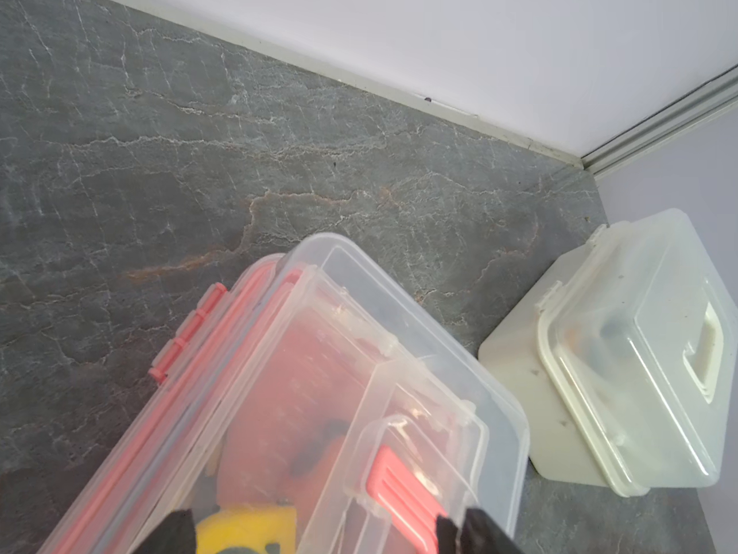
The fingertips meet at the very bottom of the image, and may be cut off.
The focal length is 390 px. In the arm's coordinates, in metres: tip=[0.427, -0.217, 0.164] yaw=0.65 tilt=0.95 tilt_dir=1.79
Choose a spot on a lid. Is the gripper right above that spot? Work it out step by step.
Lid: at (640, 328)
Spot straight below the gripper: (182, 498)
Offset right in the image ≈ 0.267 m
Offset up in the image ≈ 0.100 m
Image right, in the arm's axes = (cos(yaw), sin(yaw)) = (cos(0.65), sin(0.65)) = (0.796, 0.605)
Image up, in the arm's axes = (-sin(yaw), cos(yaw)) = (-0.605, 0.796)
Move = offset right · image right + offset up · image up = 0.267 · (0.796, 0.605) + 0.100 · (-0.605, 0.796) = (0.152, 0.241) m
Target = tip + move = (0.427, -0.217) + (0.152, 0.241) = (0.579, 0.024) m
Distance to move = √(0.152² + 0.241²) = 0.285 m
Lined up (within 0.02 m)? 0.285 ≥ 0.02, so no
